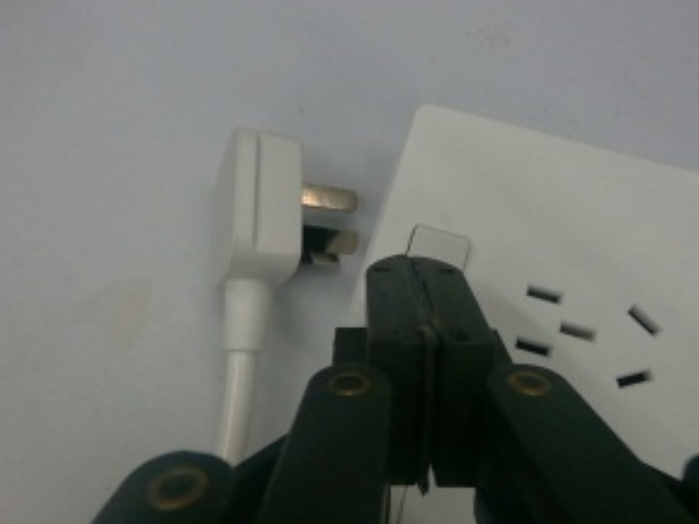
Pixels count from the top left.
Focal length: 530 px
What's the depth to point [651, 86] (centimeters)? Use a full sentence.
In this image, the depth of point [651, 86] is roughly 16 cm.

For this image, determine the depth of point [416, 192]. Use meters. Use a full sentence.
The z-distance from the camera to point [416, 192] is 0.13 m.

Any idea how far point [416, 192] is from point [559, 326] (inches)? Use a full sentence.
Between point [416, 192] and point [559, 326], the distance is 2 in.

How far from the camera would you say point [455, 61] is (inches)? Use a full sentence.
In this image, the depth of point [455, 61] is roughly 7 in.

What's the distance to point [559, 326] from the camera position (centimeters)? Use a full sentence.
The camera sees point [559, 326] at a depth of 12 cm.

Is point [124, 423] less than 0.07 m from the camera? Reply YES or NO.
NO

